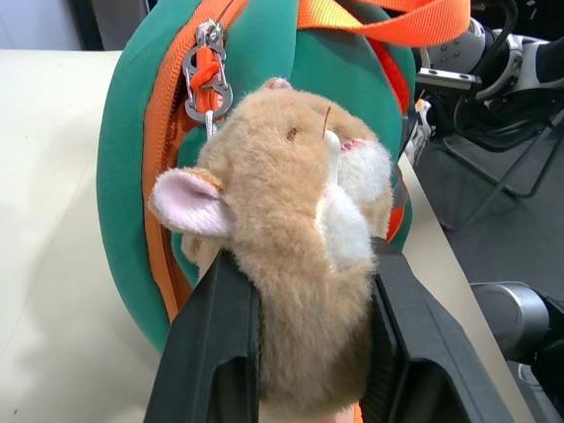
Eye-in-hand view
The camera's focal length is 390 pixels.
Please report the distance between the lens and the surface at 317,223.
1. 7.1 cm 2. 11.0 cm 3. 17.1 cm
1.
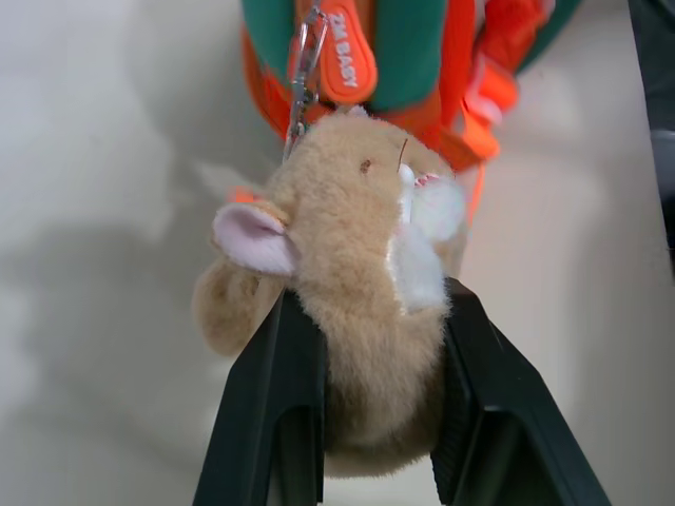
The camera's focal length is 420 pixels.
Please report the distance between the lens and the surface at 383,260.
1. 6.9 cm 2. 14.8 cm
1.
